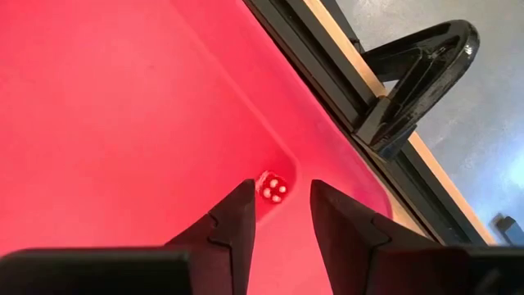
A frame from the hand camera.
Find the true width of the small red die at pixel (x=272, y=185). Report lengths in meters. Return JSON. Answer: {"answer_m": 0.018}
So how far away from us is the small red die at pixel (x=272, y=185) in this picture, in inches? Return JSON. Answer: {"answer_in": 5.9}
